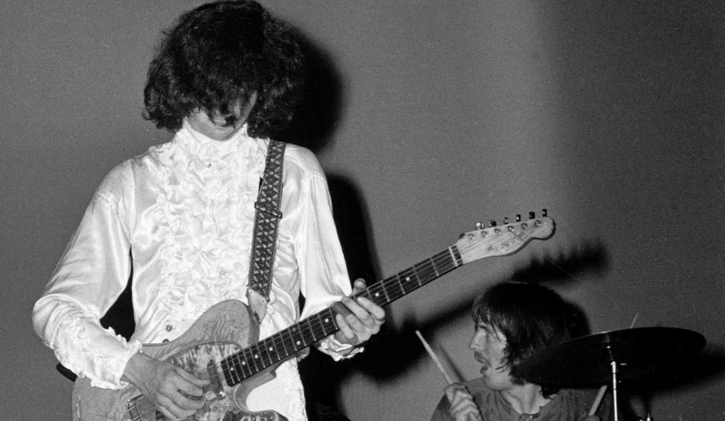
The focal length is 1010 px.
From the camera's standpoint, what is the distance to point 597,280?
4055 millimetres

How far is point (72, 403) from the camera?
2400 millimetres

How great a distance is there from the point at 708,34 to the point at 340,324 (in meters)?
2.36

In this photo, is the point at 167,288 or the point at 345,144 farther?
the point at 345,144

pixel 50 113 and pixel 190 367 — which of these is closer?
pixel 190 367

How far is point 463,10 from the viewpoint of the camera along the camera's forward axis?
4.17 metres

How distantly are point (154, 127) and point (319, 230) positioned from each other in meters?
1.62

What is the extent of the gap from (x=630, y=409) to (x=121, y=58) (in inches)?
95.9

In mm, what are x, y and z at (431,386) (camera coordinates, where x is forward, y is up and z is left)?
(4102, -715, -278)

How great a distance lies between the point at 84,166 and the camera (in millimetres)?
3885

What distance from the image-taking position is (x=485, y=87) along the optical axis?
13.6ft

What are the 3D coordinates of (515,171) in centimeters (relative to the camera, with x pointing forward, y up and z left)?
(411, 16, -62)

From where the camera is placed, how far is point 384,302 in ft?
7.73

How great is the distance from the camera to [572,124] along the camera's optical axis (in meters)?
4.08

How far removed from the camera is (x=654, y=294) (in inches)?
158

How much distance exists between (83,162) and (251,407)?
71.8 inches

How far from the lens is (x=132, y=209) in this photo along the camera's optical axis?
2572 millimetres

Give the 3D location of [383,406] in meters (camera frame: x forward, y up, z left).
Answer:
(4.11, -0.80, -0.08)

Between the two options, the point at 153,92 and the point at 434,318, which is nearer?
the point at 153,92

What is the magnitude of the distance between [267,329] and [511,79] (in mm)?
2048

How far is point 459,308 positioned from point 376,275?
0.37 metres
